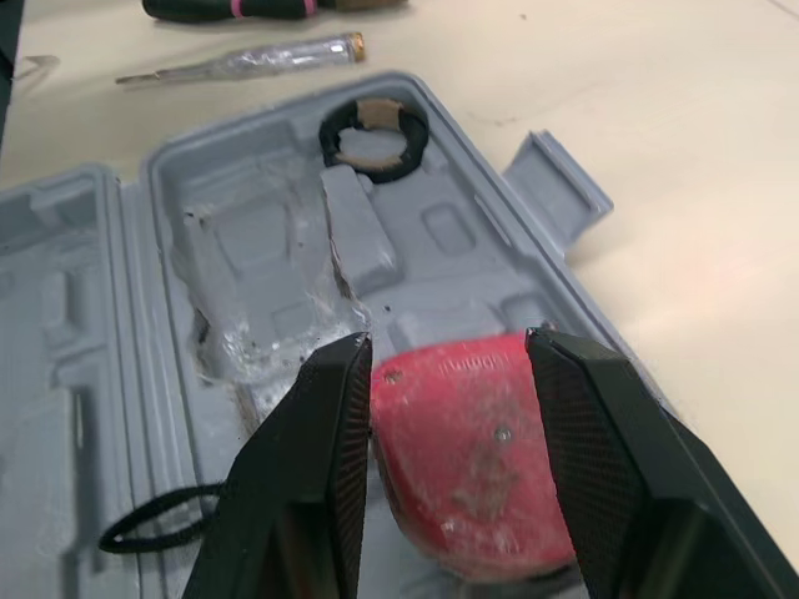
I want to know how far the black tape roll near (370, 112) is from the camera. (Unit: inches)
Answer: 8.4
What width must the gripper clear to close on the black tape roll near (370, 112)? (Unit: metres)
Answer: 0.046
